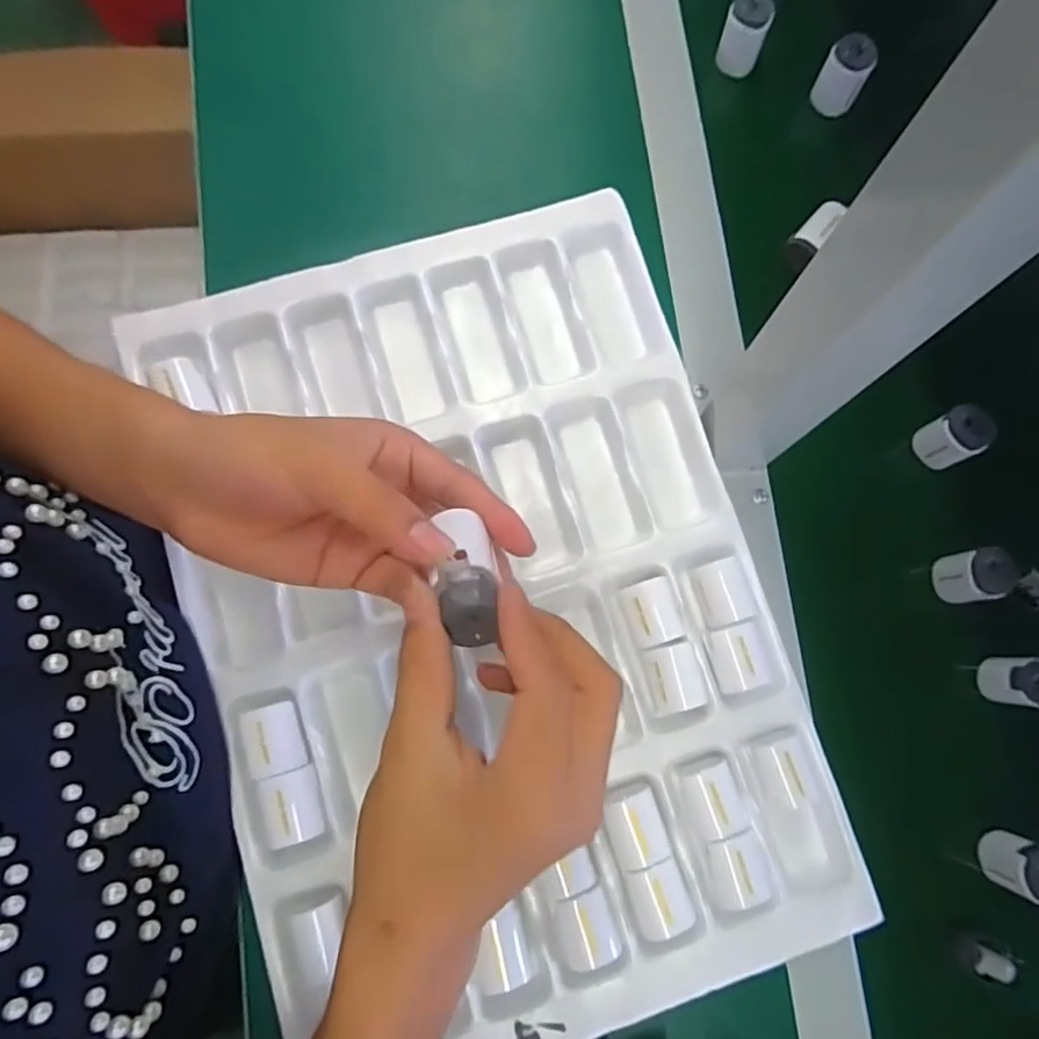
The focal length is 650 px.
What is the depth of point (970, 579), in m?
0.387
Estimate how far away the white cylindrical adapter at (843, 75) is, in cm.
45.1
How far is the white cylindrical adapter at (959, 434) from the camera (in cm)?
41.2
